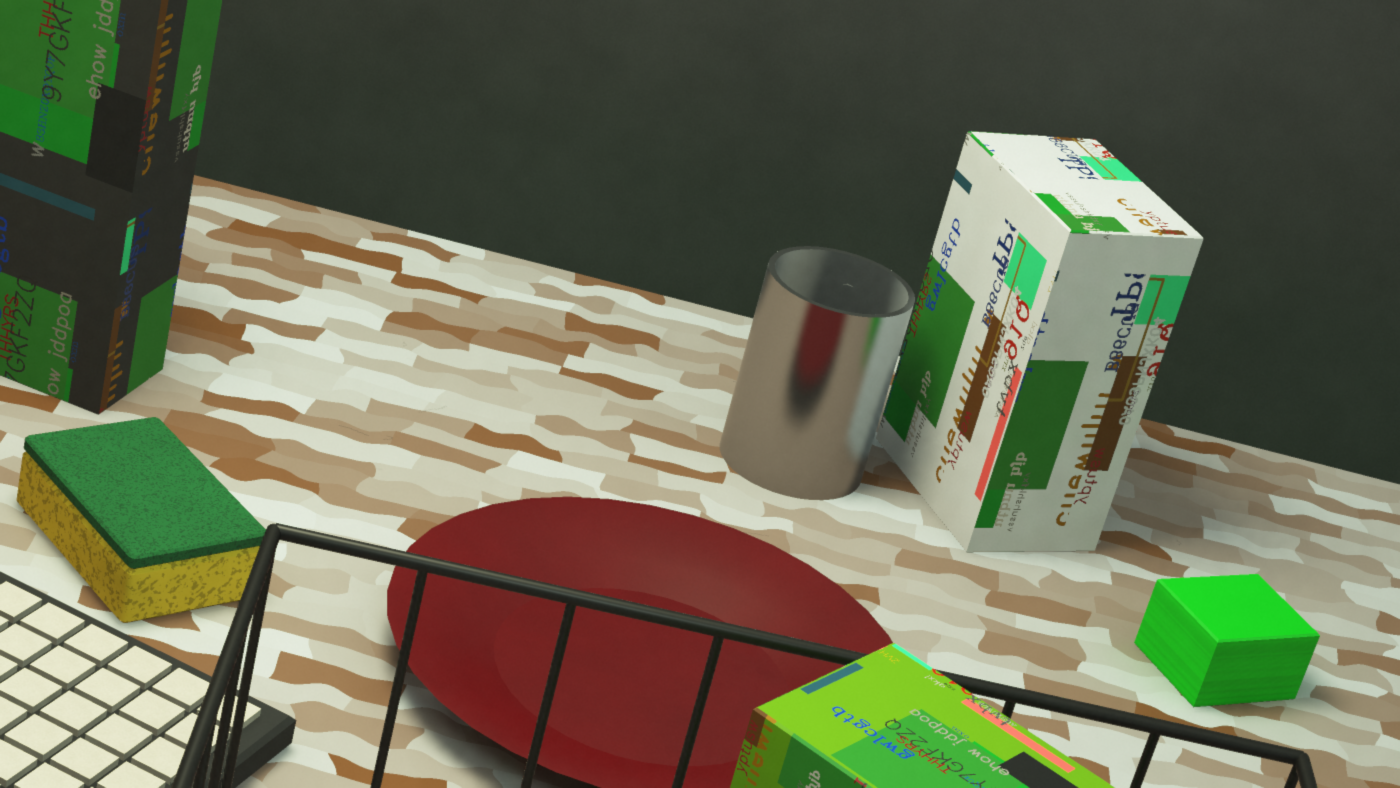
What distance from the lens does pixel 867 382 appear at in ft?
3.939

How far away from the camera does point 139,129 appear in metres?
1.085

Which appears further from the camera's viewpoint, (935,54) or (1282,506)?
(935,54)

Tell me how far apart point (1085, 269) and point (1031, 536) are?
0.135 m

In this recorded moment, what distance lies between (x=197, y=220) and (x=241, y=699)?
0.494 m

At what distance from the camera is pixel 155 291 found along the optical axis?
3.781 ft

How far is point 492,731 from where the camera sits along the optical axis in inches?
38.49

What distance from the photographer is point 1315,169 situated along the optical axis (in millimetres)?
1493

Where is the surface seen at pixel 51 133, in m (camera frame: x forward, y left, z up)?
(1.099, 0.260, 0.104)

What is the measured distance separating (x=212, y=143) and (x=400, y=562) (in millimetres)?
750

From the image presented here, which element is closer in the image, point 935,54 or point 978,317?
point 978,317

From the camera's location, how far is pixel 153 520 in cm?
102.5

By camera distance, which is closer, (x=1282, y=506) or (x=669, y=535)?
(x=669, y=535)

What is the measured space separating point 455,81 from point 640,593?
1.620 feet

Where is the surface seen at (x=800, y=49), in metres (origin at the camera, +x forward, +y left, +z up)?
(1.492, -0.055, 0.187)

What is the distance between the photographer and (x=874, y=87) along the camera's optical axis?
1497 millimetres

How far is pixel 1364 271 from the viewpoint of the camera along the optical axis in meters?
1.516
